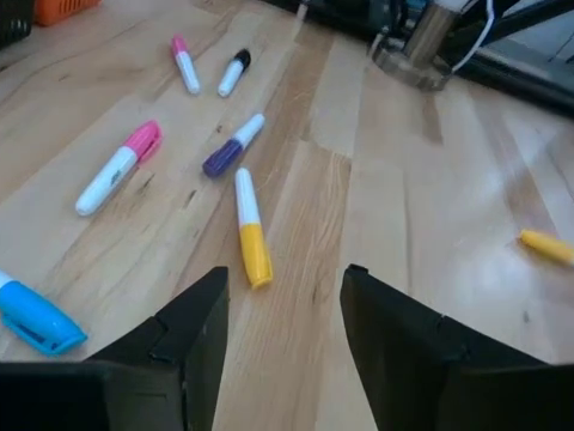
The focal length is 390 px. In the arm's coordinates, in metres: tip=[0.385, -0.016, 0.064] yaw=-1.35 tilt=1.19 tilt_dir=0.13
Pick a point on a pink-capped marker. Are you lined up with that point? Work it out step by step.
Pink-capped marker: pixel (182, 55)
Going straight down, the gripper lands at: (237, 395)
Error right in the picture ≈ -0.062 m
Error up in the picture ≈ 0.266 m
Picture right, in the arm's axes = (cos(yaw), sin(yaw)) = (cos(-1.35), sin(-1.35)) = (0.219, -0.976)
Picture up, in the arm's axes = (-sin(yaw), cos(yaw)) = (0.976, 0.219)
Move = error right * picture right + error up * picture up = -0.062 * (0.219, -0.976) + 0.266 * (0.976, 0.219) = (0.246, 0.119) m
Target = tip + move = (0.385, -0.016) + (0.246, 0.119) = (0.631, 0.103) m
Length of the move = sqrt(0.246^2 + 0.119^2) = 0.273 m
Lined up (within 0.02 m)? 0.273 >= 0.02, so no
